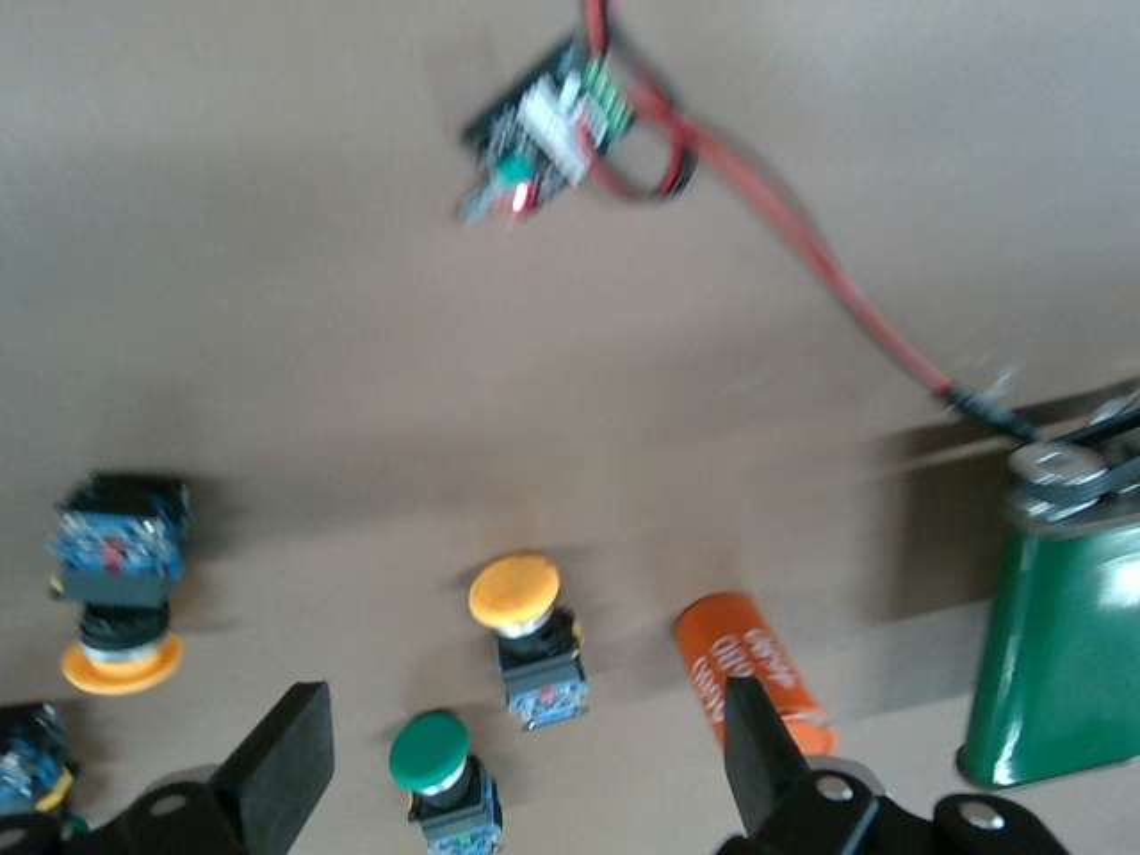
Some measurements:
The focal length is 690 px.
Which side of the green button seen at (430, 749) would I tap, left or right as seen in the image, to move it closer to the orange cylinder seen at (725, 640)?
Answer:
Left.
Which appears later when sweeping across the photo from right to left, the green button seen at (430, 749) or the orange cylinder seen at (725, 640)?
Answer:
The green button.
